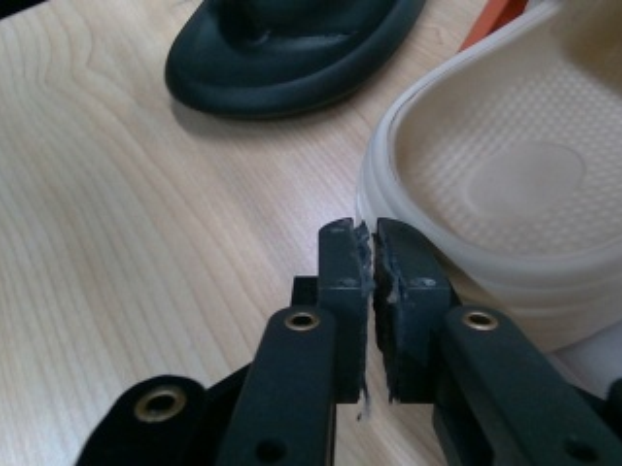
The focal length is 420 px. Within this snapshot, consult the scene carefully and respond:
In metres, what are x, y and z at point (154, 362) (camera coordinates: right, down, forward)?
(-0.056, 0.047, 0.154)

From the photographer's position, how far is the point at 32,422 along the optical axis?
149 millimetres

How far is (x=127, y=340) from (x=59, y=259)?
0.054m

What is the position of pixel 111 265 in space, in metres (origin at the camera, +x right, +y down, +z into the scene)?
(-0.082, 0.013, 0.178)

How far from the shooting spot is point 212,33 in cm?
21.7

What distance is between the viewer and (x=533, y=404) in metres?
0.053

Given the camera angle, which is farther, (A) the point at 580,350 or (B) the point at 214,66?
(B) the point at 214,66

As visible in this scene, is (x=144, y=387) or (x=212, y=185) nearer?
(x=144, y=387)

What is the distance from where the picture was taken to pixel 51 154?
21.7 centimetres

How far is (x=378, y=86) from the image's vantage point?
0.690 ft

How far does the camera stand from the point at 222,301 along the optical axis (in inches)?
6.39

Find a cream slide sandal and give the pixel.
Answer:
[543,183]

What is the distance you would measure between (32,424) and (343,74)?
0.596 ft

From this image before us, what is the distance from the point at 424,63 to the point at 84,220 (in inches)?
7.14

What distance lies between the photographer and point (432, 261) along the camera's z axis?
3.27 inches

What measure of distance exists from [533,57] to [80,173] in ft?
0.653

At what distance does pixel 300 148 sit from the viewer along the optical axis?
0.644 ft

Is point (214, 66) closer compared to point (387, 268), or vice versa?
point (387, 268)
